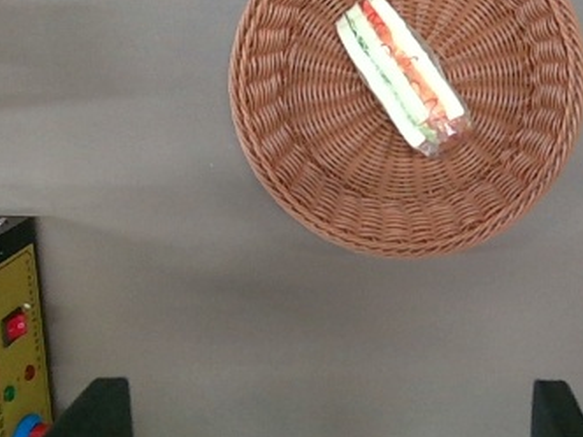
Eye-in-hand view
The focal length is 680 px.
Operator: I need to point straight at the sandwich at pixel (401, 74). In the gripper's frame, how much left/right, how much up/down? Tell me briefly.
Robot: It's 25 millimeters to the right and 66 millimeters up.
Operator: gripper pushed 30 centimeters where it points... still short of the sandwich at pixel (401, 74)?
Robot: yes
